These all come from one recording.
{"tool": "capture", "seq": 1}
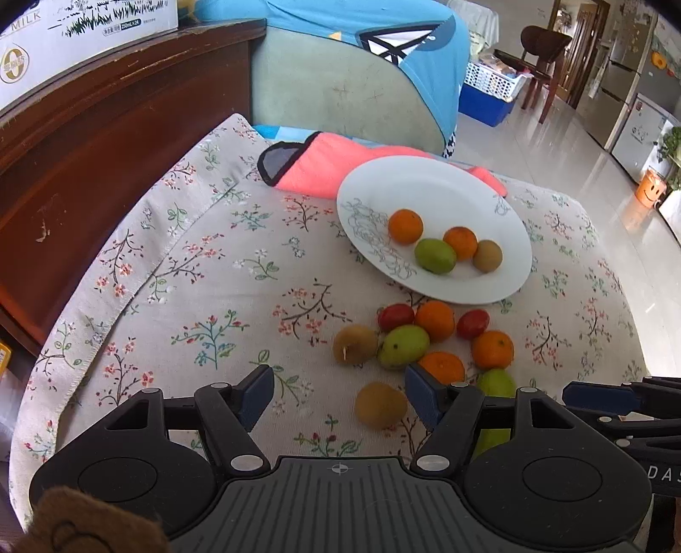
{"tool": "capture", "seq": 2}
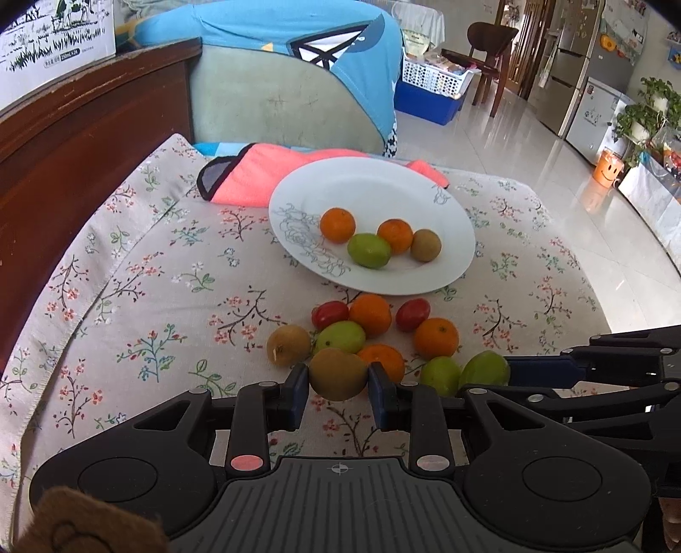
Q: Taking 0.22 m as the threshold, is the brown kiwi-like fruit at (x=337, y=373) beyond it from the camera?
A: Nope.
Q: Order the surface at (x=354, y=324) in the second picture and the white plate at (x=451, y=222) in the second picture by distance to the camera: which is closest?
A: surface at (x=354, y=324) in the second picture
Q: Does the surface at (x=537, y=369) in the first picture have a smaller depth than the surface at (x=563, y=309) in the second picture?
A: Yep.
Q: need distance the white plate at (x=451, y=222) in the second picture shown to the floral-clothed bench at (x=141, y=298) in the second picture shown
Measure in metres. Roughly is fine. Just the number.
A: 0.30
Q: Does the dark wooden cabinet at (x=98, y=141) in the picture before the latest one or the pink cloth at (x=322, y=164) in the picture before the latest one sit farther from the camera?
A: pink cloth
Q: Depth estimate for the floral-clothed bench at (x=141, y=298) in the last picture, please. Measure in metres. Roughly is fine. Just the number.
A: 0.22
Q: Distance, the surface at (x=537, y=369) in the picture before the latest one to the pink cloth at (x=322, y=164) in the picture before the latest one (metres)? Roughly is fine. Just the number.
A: 0.29
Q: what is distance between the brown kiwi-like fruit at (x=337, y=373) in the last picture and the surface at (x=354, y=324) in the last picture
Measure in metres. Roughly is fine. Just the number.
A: 0.07
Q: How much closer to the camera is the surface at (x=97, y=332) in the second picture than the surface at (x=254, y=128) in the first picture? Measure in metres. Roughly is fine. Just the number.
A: 0.21
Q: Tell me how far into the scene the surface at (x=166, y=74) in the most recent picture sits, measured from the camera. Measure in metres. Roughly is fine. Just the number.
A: 0.30
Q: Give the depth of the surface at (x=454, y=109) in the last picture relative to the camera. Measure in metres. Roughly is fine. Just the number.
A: 1.56
